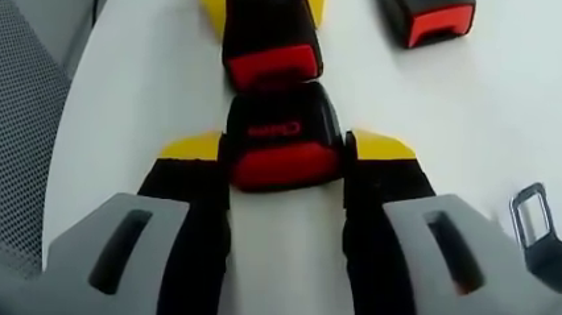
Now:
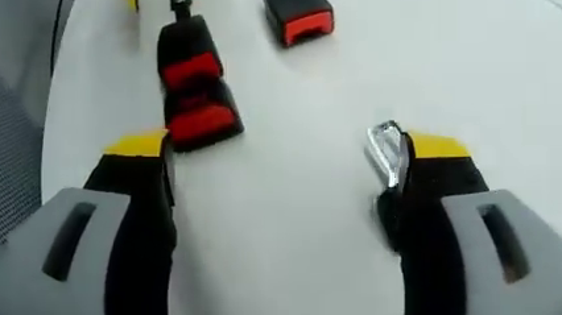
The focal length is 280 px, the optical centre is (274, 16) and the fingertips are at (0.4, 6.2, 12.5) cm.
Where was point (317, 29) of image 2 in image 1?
[450, 28]
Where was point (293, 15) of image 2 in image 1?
[425, 6]
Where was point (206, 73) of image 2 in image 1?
[299, 71]
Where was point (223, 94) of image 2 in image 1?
[322, 108]
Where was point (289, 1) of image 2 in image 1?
out of view
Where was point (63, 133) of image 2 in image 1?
[85, 125]
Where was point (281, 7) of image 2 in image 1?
out of view
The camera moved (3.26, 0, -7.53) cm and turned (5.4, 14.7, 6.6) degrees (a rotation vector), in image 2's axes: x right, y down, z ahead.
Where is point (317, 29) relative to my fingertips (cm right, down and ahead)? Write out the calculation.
Match in image 1: (450, 28)
Lens distortion: too large to triangulate
Depth ≈ 25.1 cm
Right of the camera = (x − centre x) × depth / focal length = (317 − 274) × 25.1 / 280 = 3.9 cm
Down from the camera = (y − centre y) × depth / focal length = (29 − 16) × 25.1 / 280 = 1.2 cm
Offset = (right, down, depth) − fingertips = (3.9, 1.2, 25.1) − (0.4, 6.2, 12.5) = (3.5, -5.0, 12.6) cm
Between the fingers? no
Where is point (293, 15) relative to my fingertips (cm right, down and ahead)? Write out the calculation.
Match in image 1: (425, 6)
Lens distortion: too large to triangulate
Depth ≈ 24.2 cm
Right of the camera = (x − centre x) × depth / focal length = (293 − 274) × 24.2 / 280 = 1.6 cm
Down from the camera = (y − centre y) × depth / focal length = (15 − 16) × 24.2 / 280 = -0.1 cm
Offset = (right, down, depth) − fingertips = (1.6, -0.1, 24.2) − (0.4, 6.2, 12.5) = (1.2, -6.3, 11.7) cm
Between the fingers? no
